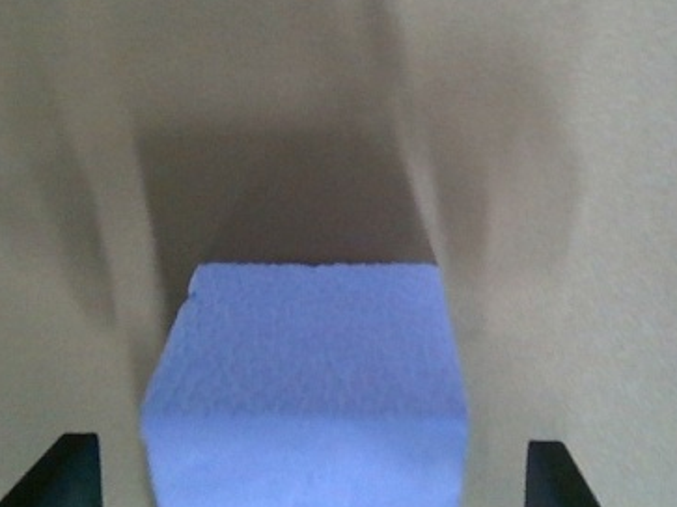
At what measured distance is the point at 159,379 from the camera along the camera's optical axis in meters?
0.132

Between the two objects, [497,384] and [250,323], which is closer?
[250,323]

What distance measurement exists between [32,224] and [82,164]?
2.4 centimetres

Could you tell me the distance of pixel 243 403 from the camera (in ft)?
0.410

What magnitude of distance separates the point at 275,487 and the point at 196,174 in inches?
3.10

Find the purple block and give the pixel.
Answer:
(308, 457)

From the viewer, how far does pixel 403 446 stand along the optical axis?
0.400ft

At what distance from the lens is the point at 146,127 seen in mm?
171

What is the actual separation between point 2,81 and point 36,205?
0.032m

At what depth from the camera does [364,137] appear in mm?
163

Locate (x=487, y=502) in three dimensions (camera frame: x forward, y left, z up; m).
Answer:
(0.199, -0.040, -0.067)

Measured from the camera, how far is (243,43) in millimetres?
158

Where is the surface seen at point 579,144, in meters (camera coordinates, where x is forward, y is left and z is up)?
(0.156, -0.053, 0.024)

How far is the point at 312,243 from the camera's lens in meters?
0.177

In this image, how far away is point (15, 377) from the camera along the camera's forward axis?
8.32 inches

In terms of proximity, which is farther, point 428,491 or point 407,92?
point 407,92

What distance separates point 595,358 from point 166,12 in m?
0.130

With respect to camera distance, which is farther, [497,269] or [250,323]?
[497,269]
